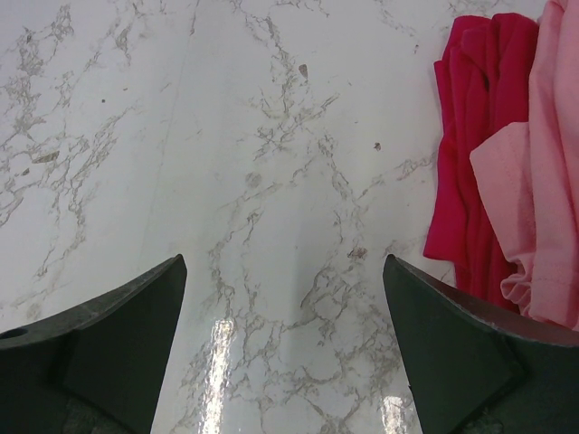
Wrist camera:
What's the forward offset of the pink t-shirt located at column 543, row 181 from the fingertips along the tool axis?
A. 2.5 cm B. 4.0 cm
B
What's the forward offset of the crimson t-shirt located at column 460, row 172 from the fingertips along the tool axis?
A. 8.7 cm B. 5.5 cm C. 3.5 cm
A
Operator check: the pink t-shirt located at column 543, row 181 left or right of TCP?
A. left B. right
B
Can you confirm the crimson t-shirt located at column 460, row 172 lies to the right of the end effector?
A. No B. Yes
B
